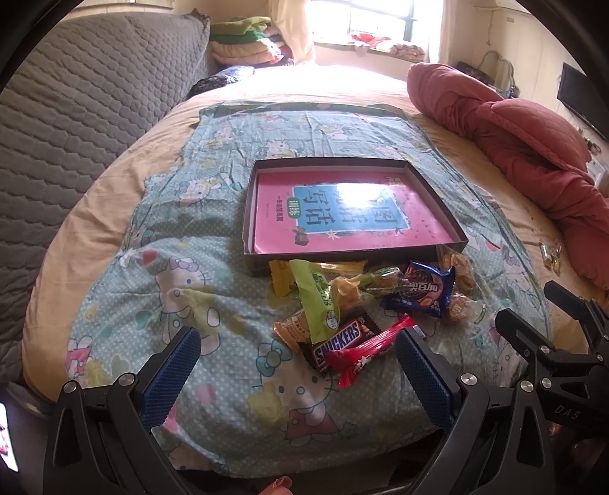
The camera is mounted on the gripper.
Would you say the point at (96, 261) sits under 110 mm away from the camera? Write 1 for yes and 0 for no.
0
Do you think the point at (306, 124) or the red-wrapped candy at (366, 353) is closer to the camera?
Closer: the red-wrapped candy at (366, 353)
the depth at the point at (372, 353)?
Looks like 182 mm.
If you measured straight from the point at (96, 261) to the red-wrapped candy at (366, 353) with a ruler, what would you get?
It comes to 397 mm.
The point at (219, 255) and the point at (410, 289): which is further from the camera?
The point at (219, 255), I'd say.
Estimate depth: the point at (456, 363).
It's about 195 mm away.
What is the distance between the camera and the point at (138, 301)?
232 mm.
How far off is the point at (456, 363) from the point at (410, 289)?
I get 103 mm.
